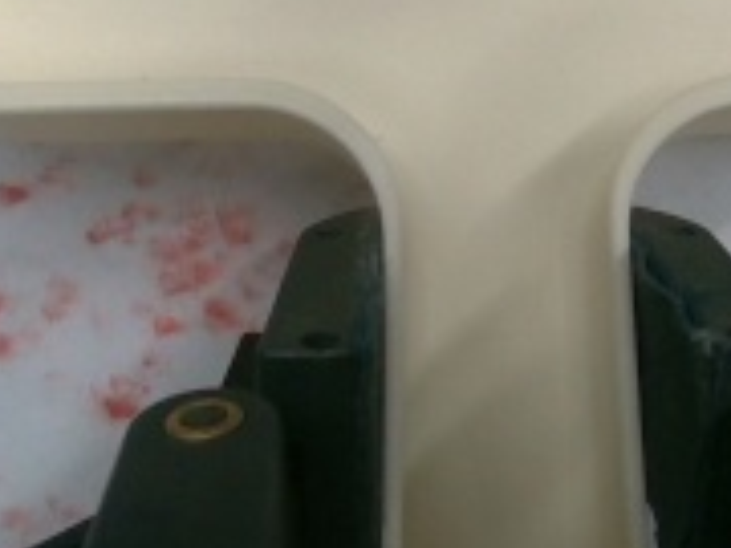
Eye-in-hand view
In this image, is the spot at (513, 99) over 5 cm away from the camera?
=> yes
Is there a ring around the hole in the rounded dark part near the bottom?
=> Yes, a brassy-looking ring surrounds that hole.
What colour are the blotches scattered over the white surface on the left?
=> Pinkish red
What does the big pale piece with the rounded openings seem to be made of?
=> Smooth plastic
